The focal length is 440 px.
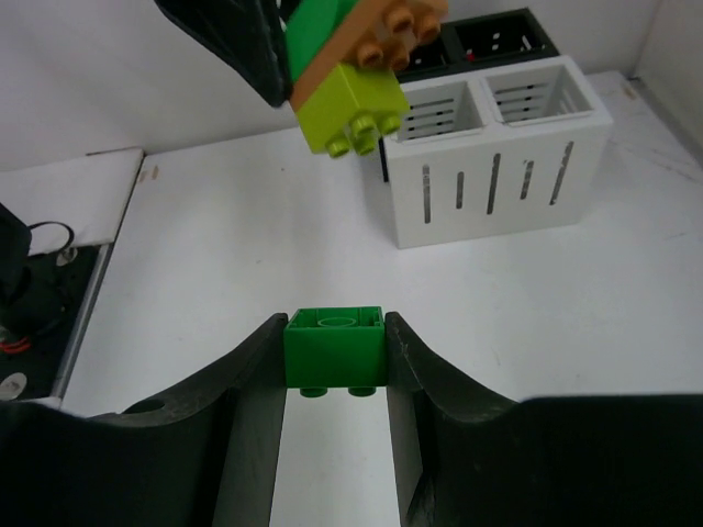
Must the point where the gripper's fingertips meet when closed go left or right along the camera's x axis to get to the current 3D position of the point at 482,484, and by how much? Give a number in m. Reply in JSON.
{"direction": "right", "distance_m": 0.020}

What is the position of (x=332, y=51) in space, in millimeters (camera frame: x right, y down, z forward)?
(-8, -77, 155)

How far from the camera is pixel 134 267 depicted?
52.1cm

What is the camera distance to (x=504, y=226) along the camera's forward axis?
448 mm

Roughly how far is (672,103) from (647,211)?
0.672 ft

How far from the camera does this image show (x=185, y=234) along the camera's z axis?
54.0cm

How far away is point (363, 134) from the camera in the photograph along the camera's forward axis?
0.549ft

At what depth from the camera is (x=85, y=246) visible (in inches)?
21.53

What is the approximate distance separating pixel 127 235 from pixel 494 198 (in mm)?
450

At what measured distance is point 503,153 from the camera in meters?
0.371

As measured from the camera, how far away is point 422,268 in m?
0.452

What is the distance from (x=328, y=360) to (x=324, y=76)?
103 millimetres

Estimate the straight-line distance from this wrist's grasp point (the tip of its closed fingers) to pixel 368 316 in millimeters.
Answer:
11

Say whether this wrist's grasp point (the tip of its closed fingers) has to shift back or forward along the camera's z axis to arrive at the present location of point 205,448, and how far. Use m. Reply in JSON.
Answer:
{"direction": "back", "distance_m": 0.086}

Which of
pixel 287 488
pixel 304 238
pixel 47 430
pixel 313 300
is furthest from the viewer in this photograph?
pixel 304 238

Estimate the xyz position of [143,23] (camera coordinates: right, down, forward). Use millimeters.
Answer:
(-256, -296, 523)

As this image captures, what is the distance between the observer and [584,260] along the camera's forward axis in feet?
1.395

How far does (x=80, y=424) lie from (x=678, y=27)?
0.706m

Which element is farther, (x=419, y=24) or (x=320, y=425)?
(x=320, y=425)

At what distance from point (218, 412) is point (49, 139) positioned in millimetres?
752

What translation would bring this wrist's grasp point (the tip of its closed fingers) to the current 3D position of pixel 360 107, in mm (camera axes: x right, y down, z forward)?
(8, -76, 6)

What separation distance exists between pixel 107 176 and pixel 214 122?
6.97 inches

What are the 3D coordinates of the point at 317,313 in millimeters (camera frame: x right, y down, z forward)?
(-13, 17, 157)

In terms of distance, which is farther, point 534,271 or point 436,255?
point 436,255

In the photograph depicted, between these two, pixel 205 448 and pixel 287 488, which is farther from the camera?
pixel 287 488

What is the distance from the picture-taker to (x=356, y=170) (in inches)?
21.96

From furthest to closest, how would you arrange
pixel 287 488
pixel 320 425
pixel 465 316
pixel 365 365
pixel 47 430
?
pixel 465 316
pixel 320 425
pixel 287 488
pixel 365 365
pixel 47 430
